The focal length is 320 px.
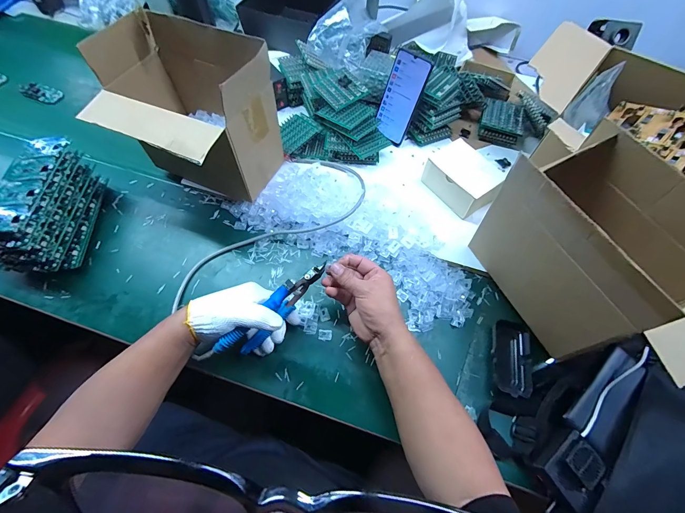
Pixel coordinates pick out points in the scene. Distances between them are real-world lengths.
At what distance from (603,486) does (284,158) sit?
693mm

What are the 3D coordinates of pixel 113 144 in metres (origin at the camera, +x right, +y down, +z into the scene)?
(-0.410, -0.202, 0.576)

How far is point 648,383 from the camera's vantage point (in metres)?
0.448

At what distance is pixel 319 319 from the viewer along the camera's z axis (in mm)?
521

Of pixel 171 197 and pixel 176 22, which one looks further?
pixel 171 197

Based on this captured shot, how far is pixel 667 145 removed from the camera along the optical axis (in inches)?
19.39

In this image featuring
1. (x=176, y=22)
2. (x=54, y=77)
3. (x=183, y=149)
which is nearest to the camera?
(x=183, y=149)

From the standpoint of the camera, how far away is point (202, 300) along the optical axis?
0.440 meters

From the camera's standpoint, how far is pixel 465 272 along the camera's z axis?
563 mm

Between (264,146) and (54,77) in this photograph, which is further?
(54,77)

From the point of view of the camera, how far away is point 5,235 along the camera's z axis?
0.478m

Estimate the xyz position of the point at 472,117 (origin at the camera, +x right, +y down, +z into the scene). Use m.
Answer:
(0.297, -0.317, 0.731)

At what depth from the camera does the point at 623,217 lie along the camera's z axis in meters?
0.430

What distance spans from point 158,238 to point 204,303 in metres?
0.224

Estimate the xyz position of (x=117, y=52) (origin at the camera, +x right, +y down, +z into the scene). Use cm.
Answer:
(-34.9, -31.6, 49.7)

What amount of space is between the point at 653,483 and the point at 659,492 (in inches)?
0.59

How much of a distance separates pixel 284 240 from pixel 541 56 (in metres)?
0.527

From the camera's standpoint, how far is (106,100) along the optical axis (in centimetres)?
48.9

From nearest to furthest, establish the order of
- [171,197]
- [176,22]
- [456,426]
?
[456,426], [176,22], [171,197]

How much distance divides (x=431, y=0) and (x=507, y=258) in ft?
1.977

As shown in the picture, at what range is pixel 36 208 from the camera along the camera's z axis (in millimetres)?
487

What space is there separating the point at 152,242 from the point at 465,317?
21.91 inches

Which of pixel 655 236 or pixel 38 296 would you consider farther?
pixel 38 296
